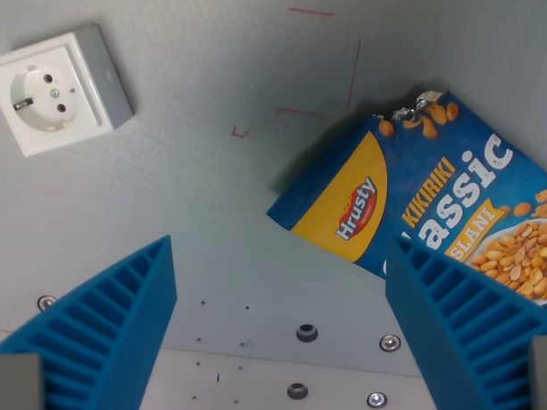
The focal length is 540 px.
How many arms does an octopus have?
Eight arms
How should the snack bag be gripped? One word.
Gently
Compare the grey table near (x=218, y=213) with pixel (x=279, y=397): which one is closer to the camera?
grey table near (x=218, y=213)
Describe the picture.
Seen from above between two blue gripper fingers, a pale grey surface holds a white power socket at the upper left and a blue and yellow bag of peanuts at the right.
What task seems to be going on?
A gripper with blue fingers seems to be positioned over a table to pick up one of the items on it.
What's the camera's distance to pixel (x=138, y=128) in centimeters?
38.2
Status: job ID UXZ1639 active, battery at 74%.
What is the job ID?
The job ID is UXZ1639.
